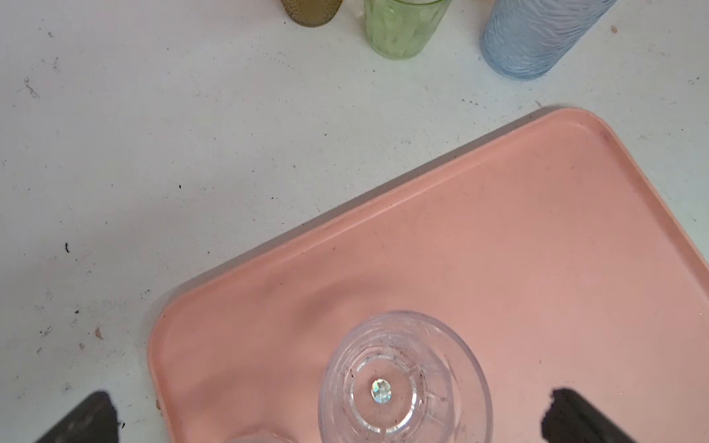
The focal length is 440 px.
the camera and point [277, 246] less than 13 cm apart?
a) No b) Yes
a) No
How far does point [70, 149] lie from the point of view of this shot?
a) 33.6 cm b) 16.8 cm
a) 33.6 cm
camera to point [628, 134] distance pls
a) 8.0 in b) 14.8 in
b) 14.8 in
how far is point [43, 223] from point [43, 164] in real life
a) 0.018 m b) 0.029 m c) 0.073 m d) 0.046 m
d) 0.046 m
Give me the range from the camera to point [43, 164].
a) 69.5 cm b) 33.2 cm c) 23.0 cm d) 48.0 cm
b) 33.2 cm
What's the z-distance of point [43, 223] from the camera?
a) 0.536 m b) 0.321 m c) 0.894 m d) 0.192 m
b) 0.321 m
